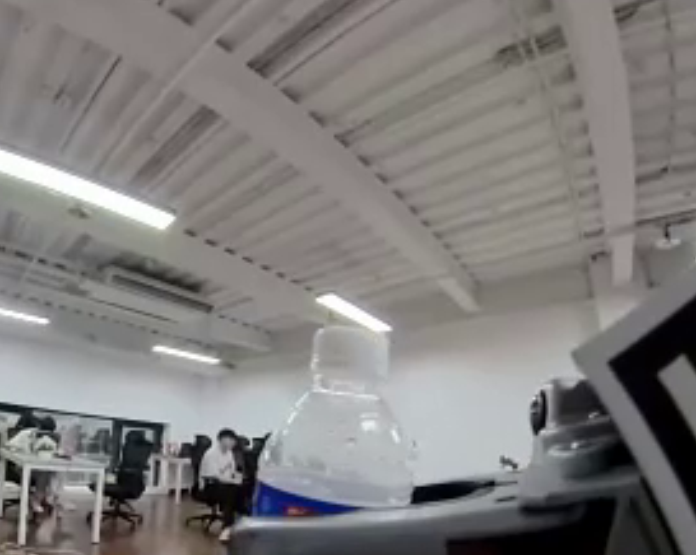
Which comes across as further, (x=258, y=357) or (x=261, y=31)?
(x=258, y=357)

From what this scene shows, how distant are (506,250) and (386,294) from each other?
1.380 meters

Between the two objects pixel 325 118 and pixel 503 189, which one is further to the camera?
pixel 503 189

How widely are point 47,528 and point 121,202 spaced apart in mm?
2898

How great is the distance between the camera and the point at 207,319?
4451 mm

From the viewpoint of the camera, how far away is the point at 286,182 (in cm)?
277.2

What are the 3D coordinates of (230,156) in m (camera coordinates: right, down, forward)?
(-0.714, -0.813, 2.472)

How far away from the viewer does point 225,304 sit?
4396mm

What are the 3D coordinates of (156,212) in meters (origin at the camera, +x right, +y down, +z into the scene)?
(-1.014, -0.403, 1.978)

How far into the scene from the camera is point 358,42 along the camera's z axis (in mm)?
1886

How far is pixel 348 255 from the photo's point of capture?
377.4 cm

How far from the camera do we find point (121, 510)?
2847 millimetres

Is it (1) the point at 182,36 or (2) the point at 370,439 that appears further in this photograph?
(1) the point at 182,36

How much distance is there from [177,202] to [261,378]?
2.764 m

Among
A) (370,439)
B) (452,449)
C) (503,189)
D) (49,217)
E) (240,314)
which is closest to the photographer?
(370,439)

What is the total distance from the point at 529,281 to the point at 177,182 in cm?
364.7

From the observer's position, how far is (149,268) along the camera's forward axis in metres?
3.593

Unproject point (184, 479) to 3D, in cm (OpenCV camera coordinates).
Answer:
(-195.9, 257.2, 411.5)

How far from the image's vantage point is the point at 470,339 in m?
4.378

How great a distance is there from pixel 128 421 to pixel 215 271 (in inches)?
90.44

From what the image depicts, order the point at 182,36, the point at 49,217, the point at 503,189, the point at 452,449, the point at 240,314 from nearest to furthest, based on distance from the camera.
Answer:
1. the point at 182,36
2. the point at 49,217
3. the point at 503,189
4. the point at 452,449
5. the point at 240,314

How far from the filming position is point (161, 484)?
4028 millimetres

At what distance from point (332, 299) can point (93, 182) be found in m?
2.090
